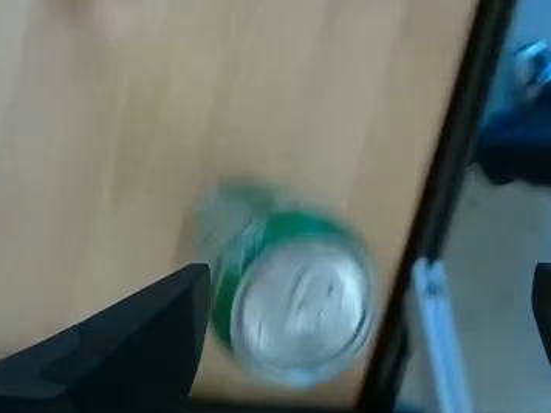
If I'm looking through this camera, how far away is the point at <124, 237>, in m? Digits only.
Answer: 0.283
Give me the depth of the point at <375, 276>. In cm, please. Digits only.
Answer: 33.1
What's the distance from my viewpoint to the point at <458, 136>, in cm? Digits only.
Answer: 31.9
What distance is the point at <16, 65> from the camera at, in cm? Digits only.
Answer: 25.0
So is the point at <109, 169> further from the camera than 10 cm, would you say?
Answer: Yes
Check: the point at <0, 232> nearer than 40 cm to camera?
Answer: Yes
